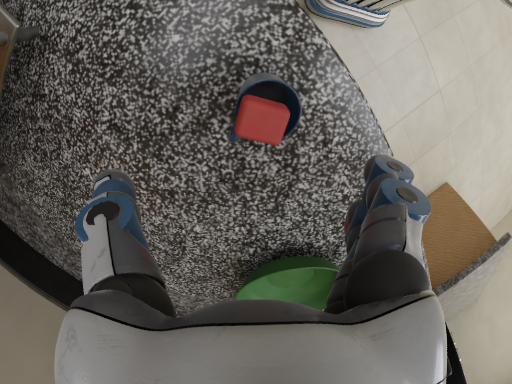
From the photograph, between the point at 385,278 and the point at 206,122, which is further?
the point at 206,122

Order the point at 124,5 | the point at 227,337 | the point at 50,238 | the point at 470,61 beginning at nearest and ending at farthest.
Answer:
the point at 227,337, the point at 124,5, the point at 50,238, the point at 470,61

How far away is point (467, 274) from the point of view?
105.7cm

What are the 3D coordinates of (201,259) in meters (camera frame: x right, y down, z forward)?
(-0.162, 0.201, 0.631)

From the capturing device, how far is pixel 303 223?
1.812 ft

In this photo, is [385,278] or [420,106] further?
[420,106]

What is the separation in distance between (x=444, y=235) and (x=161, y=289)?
220.4 cm

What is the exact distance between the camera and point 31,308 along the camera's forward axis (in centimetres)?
63.3

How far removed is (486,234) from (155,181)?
2263mm

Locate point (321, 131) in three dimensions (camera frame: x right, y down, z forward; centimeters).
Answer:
(12.5, -11.6, 40.4)

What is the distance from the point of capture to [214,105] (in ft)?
1.204

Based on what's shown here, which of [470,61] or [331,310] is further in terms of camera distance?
[470,61]

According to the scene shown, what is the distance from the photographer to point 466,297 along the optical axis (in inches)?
59.55

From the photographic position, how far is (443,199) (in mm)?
1612

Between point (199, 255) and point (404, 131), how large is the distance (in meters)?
1.619

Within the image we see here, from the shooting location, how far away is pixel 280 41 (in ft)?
0.993

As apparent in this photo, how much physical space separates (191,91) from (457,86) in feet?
6.514

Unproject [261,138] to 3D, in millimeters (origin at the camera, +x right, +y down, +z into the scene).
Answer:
(7, -65, 266)

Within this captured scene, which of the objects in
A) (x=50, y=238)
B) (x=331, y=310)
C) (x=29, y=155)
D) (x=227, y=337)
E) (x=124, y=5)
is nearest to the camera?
(x=227, y=337)

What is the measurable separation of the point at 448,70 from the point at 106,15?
6.489 feet

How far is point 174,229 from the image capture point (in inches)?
21.65

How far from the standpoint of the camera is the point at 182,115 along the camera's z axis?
37.4 centimetres

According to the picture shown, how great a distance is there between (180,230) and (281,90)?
41.5cm
